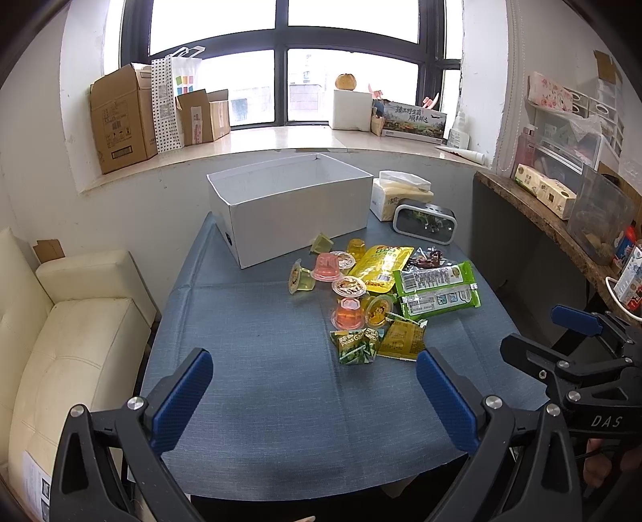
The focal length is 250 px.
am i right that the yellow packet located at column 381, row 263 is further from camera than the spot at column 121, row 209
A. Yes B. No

B. No

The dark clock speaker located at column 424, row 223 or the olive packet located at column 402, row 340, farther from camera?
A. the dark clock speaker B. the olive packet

A. the dark clock speaker

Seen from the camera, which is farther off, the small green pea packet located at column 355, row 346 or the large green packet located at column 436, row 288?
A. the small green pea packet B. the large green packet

B. the large green packet

